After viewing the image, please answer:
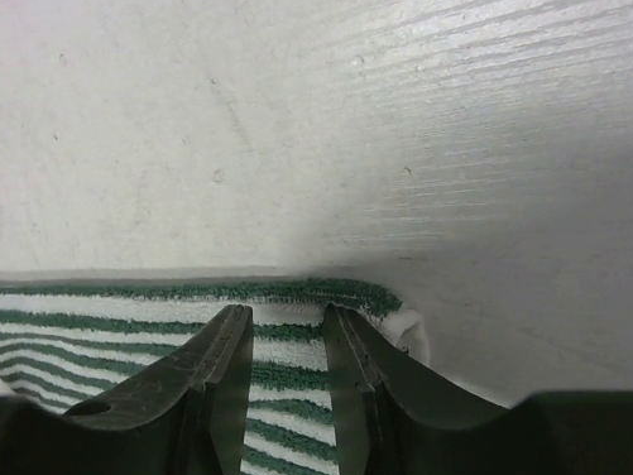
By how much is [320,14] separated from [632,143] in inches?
2.87

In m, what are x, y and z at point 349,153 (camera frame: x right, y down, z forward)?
(0.008, -0.022, 0.131)

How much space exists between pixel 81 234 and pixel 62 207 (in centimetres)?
1.6

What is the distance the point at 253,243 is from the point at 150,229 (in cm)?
5.5

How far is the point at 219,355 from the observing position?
101 millimetres

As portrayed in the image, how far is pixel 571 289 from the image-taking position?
4.39 inches

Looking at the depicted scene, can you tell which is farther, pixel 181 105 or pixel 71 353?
pixel 71 353

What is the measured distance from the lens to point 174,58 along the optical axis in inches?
6.04

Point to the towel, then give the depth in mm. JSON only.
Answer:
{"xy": [78, 325], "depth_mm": 257}

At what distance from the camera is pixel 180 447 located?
6.7cm

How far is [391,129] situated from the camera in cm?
12.2

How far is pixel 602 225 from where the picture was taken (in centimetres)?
10.3

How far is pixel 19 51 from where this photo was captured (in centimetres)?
20.3

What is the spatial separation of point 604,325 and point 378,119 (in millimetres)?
69

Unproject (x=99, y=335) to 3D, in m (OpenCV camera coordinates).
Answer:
(-0.112, 0.050, 0.249)

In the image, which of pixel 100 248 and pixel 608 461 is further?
pixel 100 248

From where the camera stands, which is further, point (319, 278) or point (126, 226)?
point (126, 226)

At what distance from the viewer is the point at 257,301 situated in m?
0.17
